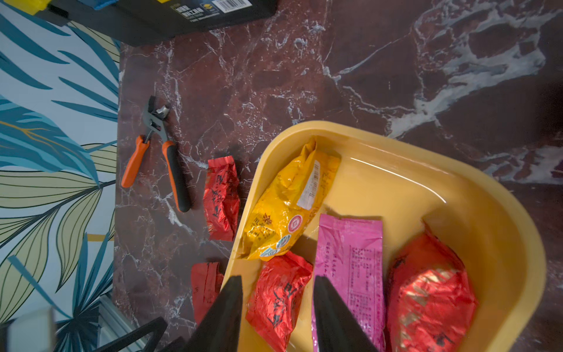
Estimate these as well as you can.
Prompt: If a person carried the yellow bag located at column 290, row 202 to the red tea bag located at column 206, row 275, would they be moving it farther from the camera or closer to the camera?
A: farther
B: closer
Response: A

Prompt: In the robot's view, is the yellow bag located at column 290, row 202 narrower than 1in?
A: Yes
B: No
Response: B

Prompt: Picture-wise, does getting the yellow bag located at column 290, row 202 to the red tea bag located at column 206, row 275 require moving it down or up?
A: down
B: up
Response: A

